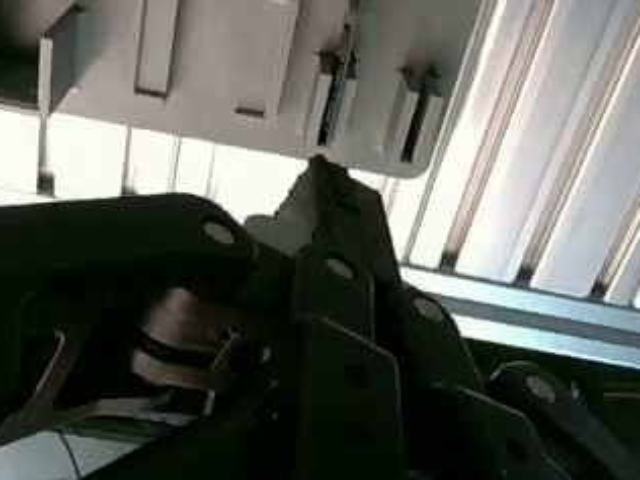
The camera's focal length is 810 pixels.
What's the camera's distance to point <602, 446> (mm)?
That's 117 millimetres.
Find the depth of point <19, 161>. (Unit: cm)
37.1 centimetres, roughly.
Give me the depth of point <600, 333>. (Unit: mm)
That's 429 millimetres.
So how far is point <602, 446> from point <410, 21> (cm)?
That's roughly 24.9 centimetres.
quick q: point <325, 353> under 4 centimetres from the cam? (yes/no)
no
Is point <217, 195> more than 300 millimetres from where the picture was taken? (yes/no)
yes
